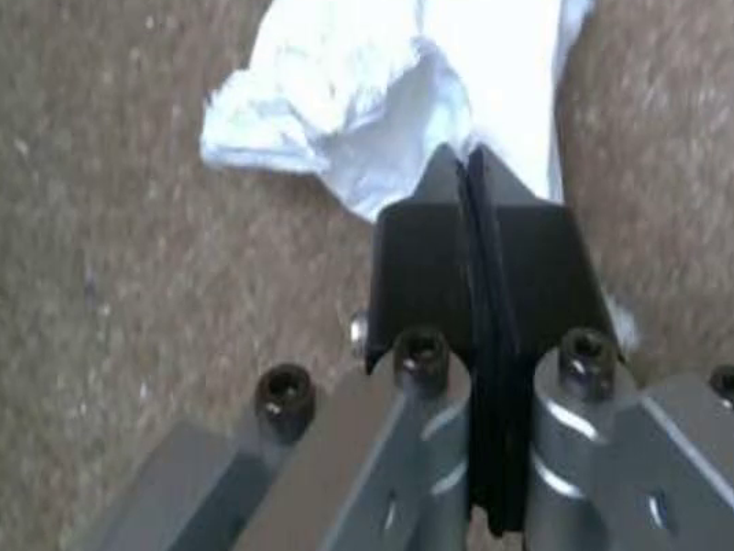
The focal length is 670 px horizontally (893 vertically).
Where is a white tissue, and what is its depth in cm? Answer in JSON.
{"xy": [383, 62], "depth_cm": 14.1}
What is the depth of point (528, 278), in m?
0.106
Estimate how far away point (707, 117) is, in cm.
15.9
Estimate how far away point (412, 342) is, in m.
0.093
